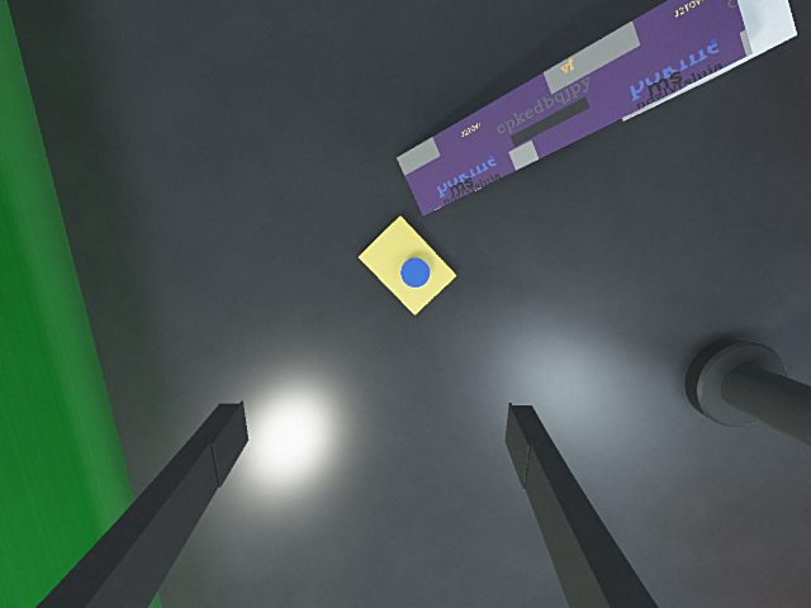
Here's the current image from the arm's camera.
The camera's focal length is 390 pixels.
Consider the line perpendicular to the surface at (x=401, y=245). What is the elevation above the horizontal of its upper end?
90°

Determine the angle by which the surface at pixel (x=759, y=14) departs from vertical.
90°

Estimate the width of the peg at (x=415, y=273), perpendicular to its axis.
0.028 meters

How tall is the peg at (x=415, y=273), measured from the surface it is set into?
0.009 meters

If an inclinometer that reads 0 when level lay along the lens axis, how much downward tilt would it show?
80°

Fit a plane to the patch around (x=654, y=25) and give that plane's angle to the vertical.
69°

